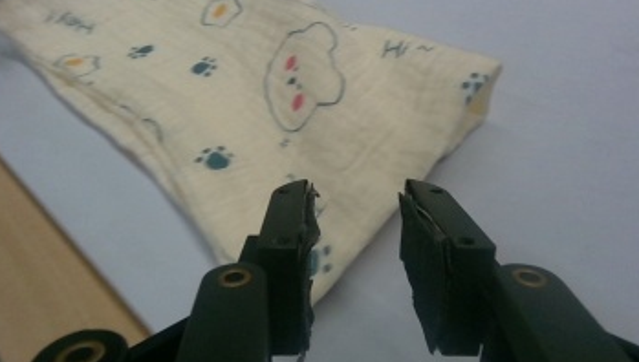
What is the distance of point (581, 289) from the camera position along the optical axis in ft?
0.450

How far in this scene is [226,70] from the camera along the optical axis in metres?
0.235

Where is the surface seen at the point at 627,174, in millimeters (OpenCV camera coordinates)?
(127, -3, 162)

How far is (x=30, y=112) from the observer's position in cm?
23.8

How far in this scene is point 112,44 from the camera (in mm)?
265

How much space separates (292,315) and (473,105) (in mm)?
142

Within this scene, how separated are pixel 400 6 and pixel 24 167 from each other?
236 millimetres

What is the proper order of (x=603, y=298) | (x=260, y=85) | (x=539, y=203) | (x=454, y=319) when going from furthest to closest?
(x=260, y=85) > (x=539, y=203) > (x=603, y=298) > (x=454, y=319)

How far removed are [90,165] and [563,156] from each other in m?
0.228

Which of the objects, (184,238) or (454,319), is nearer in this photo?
(454,319)

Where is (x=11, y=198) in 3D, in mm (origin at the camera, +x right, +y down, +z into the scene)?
(-156, 9, 201)

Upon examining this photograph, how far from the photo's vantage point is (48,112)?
9.28 inches

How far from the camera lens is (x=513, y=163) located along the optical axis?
0.566ft

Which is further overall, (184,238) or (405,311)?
(184,238)

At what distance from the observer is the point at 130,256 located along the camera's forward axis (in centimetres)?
17.4

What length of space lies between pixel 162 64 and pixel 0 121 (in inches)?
3.90

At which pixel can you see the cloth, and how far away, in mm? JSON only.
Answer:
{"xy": [238, 81], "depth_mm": 227}

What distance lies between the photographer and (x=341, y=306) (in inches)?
5.91
